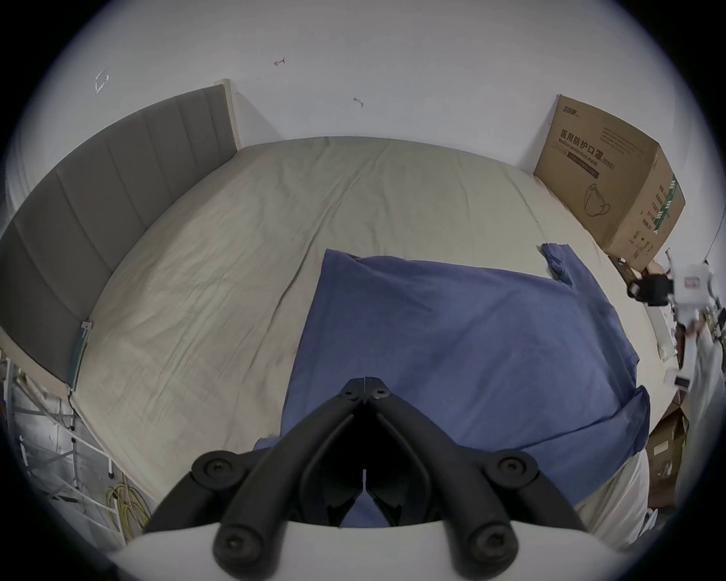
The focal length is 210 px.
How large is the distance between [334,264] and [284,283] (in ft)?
0.245

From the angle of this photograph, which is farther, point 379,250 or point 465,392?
point 379,250

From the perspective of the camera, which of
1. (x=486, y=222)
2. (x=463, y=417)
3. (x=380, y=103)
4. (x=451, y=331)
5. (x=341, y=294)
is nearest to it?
(x=463, y=417)

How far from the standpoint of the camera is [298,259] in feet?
1.012

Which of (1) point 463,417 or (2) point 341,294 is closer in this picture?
(1) point 463,417

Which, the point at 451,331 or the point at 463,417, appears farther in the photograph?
the point at 451,331

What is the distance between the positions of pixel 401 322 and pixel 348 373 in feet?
0.282

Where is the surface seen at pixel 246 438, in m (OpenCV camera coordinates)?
(-0.116, 0.146, 0.161)

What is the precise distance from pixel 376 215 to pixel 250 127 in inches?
36.12

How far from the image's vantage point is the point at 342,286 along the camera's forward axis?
0.279 metres

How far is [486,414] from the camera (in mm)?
181

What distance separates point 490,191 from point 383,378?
59.3cm

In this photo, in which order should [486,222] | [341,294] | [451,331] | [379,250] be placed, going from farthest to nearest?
1. [486,222]
2. [379,250]
3. [341,294]
4. [451,331]

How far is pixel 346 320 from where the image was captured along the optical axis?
248 mm

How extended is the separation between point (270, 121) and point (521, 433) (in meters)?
1.247

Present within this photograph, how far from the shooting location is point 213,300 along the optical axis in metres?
0.258

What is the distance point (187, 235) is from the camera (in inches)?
14.05

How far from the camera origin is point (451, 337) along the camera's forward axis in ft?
0.784

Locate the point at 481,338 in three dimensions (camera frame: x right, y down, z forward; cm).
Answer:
(14.7, 5.8, 23.9)

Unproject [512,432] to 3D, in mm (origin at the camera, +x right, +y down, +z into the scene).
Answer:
(162, 153, 162)

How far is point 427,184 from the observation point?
48.6 cm

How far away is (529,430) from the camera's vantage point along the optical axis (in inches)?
6.28

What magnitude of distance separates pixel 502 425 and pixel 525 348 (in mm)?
113
